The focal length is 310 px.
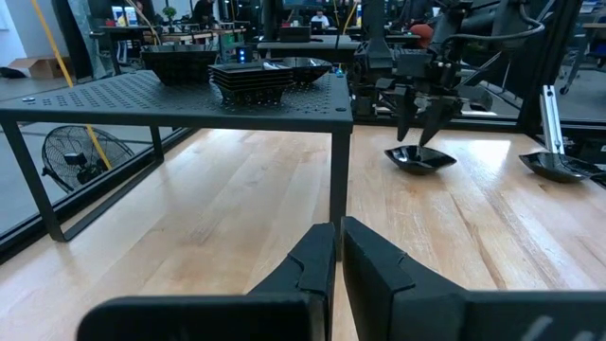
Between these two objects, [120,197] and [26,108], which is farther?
[120,197]

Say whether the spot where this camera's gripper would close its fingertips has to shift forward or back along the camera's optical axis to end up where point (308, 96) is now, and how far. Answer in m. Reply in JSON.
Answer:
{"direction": "forward", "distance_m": 0.211}

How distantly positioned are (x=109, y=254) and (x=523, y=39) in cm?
57.1

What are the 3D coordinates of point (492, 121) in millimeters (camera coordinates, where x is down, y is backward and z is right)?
(-124, -723, 445)

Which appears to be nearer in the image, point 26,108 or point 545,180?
point 26,108

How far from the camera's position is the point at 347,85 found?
376 millimetres

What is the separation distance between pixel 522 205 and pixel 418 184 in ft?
0.46

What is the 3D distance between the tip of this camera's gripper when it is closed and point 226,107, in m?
0.20

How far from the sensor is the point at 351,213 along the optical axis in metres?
0.41

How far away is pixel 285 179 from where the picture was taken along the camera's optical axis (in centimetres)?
49.8

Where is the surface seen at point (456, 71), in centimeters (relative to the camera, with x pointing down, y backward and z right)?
(-14.6, -43.4, 21.6)

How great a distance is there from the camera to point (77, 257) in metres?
0.34

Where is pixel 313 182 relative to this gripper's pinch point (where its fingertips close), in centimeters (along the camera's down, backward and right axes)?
(-0.5, -38.1, 0.3)

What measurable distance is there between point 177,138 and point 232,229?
350 mm

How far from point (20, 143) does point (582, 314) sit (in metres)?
0.41

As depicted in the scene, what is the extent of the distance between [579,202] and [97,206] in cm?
67.9

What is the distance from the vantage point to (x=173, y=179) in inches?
19.66

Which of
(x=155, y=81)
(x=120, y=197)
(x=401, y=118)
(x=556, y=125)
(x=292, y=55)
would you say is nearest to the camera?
(x=155, y=81)

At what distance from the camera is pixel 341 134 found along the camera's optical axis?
0.830ft

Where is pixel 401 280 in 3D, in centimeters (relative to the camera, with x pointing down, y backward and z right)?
(2.2, -6.2, 2.0)

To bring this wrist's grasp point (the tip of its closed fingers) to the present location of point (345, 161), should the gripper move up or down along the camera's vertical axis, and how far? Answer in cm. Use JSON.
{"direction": "up", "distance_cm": 3.0}

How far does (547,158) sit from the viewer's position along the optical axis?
1.699ft

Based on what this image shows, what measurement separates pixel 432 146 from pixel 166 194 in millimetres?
505

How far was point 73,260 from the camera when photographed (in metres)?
0.33

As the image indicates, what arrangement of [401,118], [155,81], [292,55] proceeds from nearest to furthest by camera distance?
1. [155,81]
2. [401,118]
3. [292,55]

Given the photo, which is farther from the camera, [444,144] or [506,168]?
[444,144]

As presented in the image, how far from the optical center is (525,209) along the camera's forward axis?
0.41 meters
